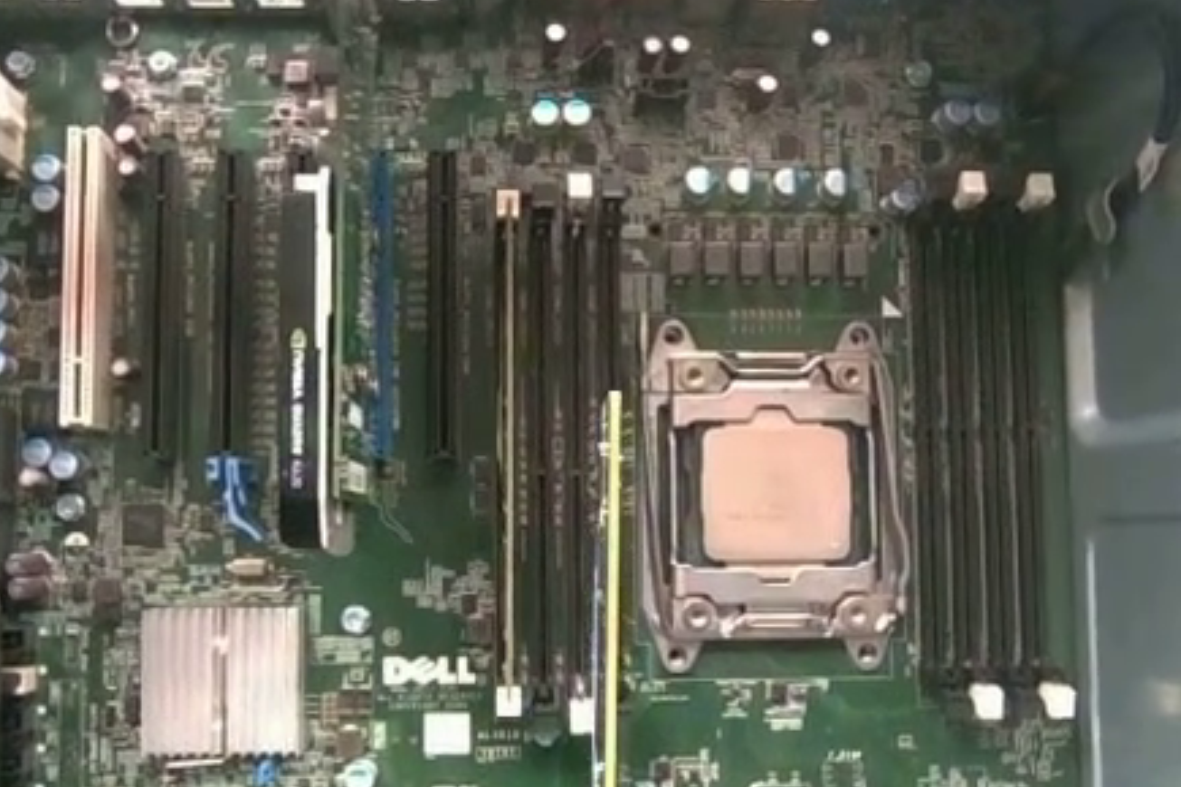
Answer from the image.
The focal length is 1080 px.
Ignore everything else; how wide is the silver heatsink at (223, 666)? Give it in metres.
0.044 m.
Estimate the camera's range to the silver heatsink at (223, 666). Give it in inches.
11.8 in.
